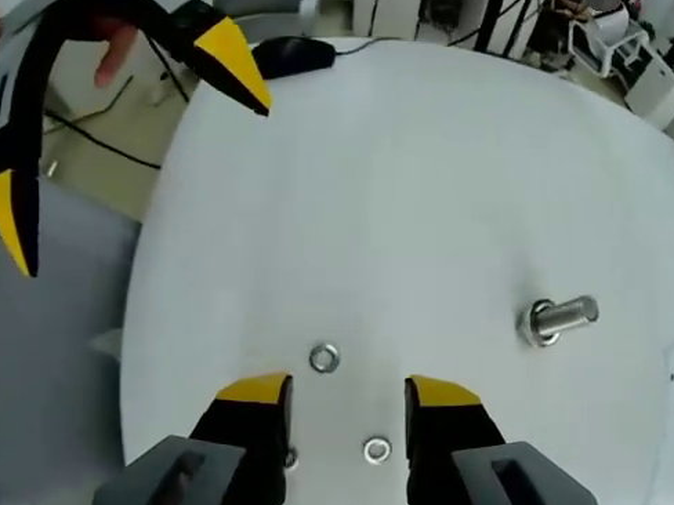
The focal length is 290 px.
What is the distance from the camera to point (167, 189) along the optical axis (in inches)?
9.20

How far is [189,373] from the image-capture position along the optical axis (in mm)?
177

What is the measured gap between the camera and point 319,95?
0.895ft

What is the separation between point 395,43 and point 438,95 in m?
0.124

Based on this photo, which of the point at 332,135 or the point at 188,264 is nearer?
the point at 188,264

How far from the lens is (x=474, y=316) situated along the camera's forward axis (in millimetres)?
191

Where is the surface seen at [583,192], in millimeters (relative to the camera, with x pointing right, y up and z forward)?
(271, 66, 233)

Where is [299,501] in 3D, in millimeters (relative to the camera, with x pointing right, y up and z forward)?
(-26, -168, 144)

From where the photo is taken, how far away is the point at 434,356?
0.595ft

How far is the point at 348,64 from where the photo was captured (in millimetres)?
296

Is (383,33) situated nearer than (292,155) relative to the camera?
No

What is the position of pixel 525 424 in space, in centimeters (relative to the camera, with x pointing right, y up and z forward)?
(14.1, -12.9, 15.8)

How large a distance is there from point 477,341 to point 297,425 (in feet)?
0.444

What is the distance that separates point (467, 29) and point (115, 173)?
2.327 m

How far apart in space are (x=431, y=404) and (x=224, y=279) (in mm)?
168

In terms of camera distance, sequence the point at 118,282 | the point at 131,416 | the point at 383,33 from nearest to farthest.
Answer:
the point at 131,416 < the point at 118,282 < the point at 383,33

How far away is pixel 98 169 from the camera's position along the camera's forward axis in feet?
3.875

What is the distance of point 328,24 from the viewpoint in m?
1.622

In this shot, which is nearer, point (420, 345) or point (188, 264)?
point (420, 345)

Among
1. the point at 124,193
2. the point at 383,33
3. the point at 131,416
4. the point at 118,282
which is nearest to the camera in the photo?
the point at 131,416

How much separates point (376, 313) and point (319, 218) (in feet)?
0.269

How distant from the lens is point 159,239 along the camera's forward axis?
0.706 feet

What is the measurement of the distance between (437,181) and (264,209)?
0.471ft
